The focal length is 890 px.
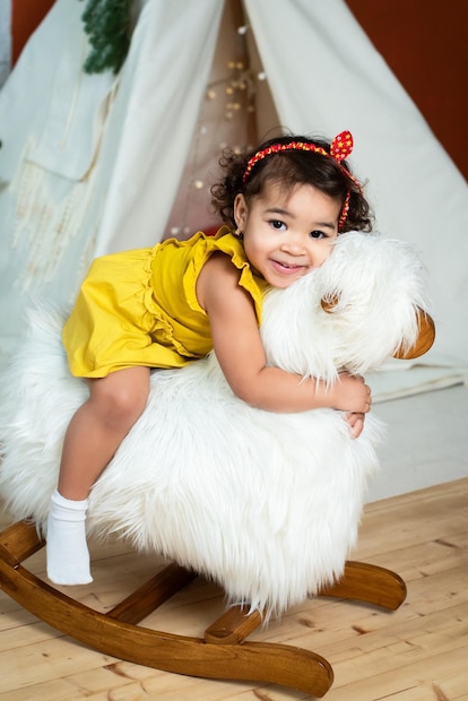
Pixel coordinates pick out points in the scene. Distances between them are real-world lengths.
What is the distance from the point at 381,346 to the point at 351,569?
0.48 metres

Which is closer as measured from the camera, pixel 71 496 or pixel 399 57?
pixel 71 496

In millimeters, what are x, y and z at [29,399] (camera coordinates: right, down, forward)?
(-347, 84, 1516)

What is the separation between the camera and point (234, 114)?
313 centimetres

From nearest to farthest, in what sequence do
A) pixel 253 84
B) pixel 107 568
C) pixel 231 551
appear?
pixel 231 551, pixel 107 568, pixel 253 84

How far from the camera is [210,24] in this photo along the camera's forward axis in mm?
2492

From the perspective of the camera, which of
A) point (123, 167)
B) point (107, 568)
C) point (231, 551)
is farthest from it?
point (123, 167)

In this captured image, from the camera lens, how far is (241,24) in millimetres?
2936

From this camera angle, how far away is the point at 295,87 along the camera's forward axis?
8.55ft

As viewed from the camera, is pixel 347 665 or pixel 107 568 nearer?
pixel 347 665

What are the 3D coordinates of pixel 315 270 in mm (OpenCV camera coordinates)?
(125, -122, 1362)

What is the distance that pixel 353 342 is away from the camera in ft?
4.37

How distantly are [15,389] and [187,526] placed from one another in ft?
1.36

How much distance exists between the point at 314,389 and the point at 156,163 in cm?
137

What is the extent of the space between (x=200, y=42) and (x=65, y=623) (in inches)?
65.9

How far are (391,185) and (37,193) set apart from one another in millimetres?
1103

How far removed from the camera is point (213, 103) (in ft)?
10.1

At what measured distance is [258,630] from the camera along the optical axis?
152 centimetres

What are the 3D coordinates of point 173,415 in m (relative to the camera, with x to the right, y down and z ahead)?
(-0.10, 0.10, 1.40)

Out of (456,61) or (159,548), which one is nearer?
(159,548)

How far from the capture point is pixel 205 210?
3.23 metres

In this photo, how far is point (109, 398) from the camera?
1404 millimetres

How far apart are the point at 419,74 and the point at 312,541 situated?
2.52 metres
